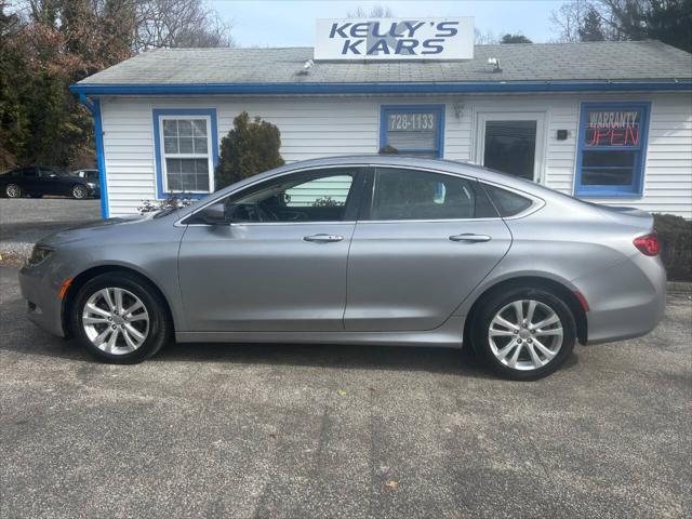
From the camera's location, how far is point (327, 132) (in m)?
9.78

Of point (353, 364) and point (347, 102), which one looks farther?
point (347, 102)

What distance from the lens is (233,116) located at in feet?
32.2

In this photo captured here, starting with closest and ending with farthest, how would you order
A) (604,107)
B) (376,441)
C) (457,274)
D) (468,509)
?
(468,509) < (376,441) < (457,274) < (604,107)

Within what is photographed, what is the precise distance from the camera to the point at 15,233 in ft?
38.6

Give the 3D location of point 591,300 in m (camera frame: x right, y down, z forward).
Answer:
(1.76, 0.29, 4.11)

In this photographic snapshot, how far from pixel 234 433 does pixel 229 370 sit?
3.39 feet

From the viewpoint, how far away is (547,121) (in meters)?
9.45

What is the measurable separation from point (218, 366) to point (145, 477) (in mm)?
1590

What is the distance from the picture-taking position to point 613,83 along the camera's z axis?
8867 millimetres

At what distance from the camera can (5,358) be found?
466 centimetres

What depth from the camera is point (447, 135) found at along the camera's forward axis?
31.4ft

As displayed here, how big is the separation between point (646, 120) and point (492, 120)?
97.3 inches

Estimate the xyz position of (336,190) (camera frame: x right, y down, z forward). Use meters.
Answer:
(-0.07, -0.54, 4.56)

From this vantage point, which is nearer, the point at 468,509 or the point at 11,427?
the point at 468,509

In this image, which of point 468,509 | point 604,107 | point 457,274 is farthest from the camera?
point 604,107

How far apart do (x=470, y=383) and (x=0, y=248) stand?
8.58 meters

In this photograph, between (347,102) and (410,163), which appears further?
(347,102)

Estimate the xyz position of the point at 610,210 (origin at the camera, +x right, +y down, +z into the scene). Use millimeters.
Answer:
(2016, -375, 4383)

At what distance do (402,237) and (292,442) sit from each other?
5.44 feet

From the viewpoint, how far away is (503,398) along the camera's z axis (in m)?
3.97

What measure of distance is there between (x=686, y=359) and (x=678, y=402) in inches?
43.3

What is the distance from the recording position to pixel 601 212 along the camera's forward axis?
425 cm
